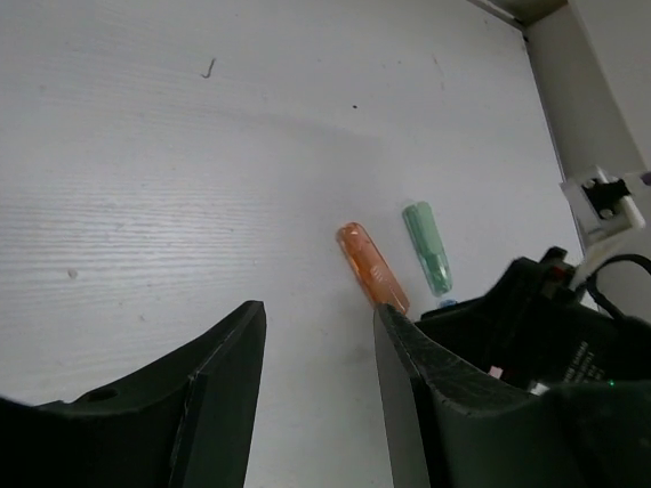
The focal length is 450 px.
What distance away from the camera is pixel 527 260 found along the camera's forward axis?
253 millimetres

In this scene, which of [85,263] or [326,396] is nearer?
[85,263]

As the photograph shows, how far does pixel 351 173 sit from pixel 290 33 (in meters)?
0.124

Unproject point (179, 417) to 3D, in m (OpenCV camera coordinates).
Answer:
(-0.023, 0.027, 0.069)

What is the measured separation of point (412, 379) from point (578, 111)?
750 millimetres

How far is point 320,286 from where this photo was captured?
322 millimetres

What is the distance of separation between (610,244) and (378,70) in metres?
0.275

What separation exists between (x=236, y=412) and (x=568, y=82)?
772mm

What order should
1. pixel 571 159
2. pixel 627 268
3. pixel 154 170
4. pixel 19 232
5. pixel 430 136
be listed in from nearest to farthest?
1. pixel 19 232
2. pixel 154 170
3. pixel 430 136
4. pixel 627 268
5. pixel 571 159

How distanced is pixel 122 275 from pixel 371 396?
19.2 centimetres

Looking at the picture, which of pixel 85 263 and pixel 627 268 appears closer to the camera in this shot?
pixel 85 263

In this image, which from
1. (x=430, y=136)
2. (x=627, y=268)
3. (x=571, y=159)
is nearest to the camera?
(x=430, y=136)

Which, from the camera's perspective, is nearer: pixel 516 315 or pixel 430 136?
pixel 516 315

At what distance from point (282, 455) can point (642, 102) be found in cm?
66.0

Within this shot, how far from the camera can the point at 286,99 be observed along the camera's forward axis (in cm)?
34.8

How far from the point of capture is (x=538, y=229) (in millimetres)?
560

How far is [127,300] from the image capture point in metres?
0.240

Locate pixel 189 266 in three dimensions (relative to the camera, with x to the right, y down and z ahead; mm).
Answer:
(-81, 13, 266)

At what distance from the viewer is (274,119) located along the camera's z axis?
337 mm

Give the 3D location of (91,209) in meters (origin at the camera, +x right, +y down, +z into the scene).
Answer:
(-0.125, -0.019, 0.241)

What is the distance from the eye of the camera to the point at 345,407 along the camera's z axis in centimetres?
30.8

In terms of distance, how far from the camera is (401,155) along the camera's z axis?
42.1cm

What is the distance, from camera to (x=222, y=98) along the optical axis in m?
0.312
